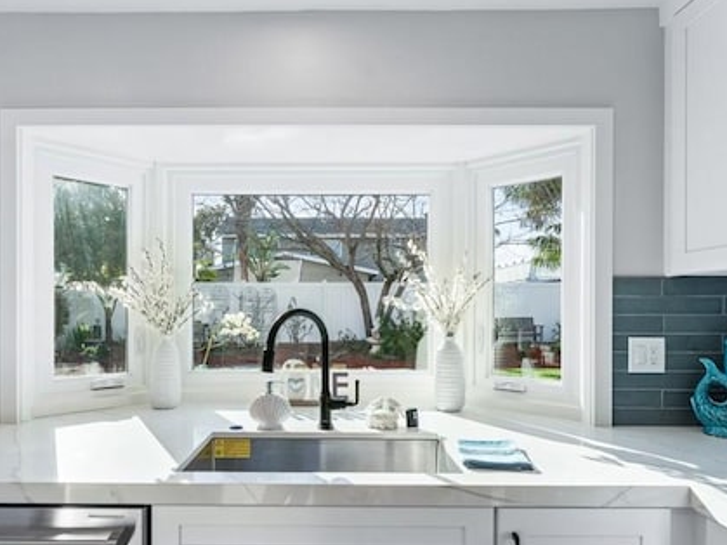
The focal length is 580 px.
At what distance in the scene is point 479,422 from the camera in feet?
6.49

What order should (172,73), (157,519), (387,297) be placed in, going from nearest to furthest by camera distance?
(157,519) → (172,73) → (387,297)

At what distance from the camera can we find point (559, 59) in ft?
6.61

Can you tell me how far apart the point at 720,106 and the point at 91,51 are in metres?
1.93

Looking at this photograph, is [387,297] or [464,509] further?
[387,297]

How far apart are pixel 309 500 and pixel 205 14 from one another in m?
1.57

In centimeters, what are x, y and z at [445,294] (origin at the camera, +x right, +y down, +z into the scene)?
(30, 9, 224)

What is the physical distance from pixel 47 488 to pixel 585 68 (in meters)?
2.01

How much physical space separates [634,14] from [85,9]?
180 cm

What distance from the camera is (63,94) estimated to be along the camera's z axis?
75.5 inches

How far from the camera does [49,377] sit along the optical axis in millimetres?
2004

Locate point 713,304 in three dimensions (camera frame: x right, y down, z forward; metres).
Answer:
(1.16, 0.11, 2.02)

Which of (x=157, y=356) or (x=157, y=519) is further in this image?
(x=157, y=356)

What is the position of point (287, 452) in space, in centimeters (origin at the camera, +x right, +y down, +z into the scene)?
(-25, 58, 185)

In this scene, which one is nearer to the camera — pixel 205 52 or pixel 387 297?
pixel 205 52

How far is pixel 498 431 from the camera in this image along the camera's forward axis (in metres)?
1.85

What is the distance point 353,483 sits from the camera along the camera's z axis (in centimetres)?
133

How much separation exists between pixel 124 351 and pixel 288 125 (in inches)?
43.6

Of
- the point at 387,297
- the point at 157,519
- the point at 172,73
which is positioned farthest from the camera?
the point at 387,297

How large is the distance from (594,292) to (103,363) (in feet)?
5.92

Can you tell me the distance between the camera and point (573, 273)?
2.09m

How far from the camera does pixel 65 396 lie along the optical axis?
203 cm

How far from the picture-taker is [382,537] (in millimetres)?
1342
